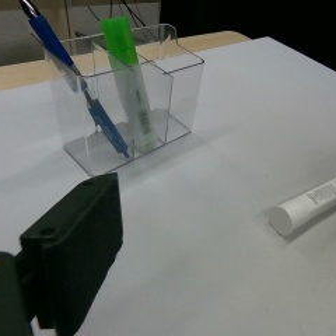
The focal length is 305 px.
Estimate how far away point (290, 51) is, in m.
0.599
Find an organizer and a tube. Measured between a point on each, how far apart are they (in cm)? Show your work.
Organizer: at (185, 87), depth ≈ 29.1 cm
Tube: at (308, 205), depth ≈ 26.6 cm
Difference in the image plane ≈ 15.5 cm
Depth difference = 29.1 - 26.6 = 2.5 cm
Total distance = √(difference in the image plane² + depth difference²) = √(15.5² + 2.5²) = 15.7 cm
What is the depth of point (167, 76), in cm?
26.3
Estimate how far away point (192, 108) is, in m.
0.321
